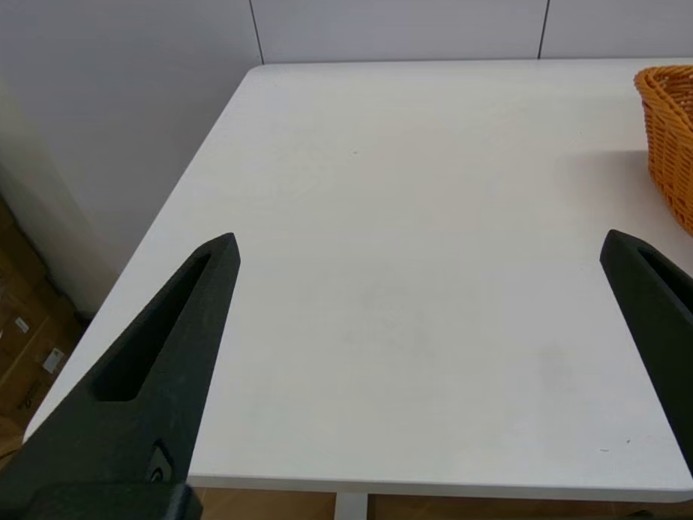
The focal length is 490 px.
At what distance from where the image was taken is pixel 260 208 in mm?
462

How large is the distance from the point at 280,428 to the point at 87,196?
81.2 cm

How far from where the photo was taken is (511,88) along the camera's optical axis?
0.61 m

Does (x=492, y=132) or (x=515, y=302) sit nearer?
(x=515, y=302)

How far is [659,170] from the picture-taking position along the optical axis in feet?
1.39

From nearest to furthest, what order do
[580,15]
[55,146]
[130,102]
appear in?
[580,15] → [130,102] → [55,146]

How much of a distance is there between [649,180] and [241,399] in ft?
1.39

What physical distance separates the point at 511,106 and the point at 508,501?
1.496 ft

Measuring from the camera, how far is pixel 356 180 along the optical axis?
48.3 cm

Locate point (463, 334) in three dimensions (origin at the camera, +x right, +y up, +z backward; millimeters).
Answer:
(83, -53, -336)

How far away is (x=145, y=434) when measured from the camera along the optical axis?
0.07m

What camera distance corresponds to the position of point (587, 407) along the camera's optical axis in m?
0.29

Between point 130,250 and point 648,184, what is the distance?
96.5cm

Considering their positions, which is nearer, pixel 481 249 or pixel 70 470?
pixel 70 470

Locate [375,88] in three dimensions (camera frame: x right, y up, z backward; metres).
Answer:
(0.039, 0.221, -0.628)

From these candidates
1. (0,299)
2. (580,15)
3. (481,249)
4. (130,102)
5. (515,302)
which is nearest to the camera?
(515,302)

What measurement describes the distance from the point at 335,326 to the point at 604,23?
23.02 inches

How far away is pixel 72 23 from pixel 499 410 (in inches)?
30.03

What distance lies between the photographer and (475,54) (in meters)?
0.67

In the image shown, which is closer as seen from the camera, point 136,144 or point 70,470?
point 70,470

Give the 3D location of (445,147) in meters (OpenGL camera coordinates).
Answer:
(0.108, 0.121, -0.515)

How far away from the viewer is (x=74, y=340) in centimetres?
124.7

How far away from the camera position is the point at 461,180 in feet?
1.54
